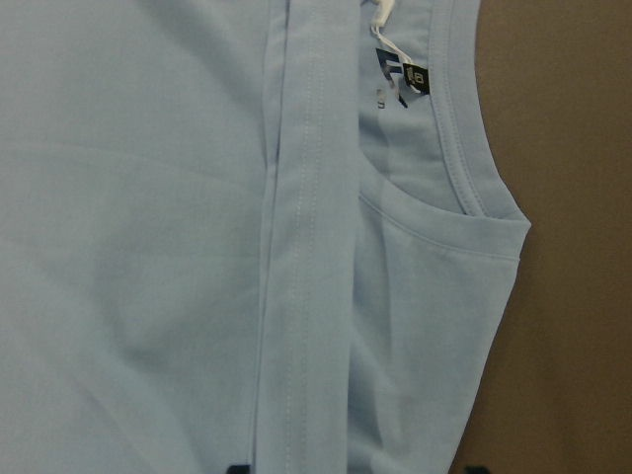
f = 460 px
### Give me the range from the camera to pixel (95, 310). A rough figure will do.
21 cm or so.

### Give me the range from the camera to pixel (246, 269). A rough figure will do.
22 cm or so.

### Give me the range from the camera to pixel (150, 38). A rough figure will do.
26 cm or so.

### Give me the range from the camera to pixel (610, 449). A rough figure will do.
19 cm or so.

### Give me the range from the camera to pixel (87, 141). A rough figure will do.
24 cm or so.

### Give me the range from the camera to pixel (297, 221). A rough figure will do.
22 cm or so.

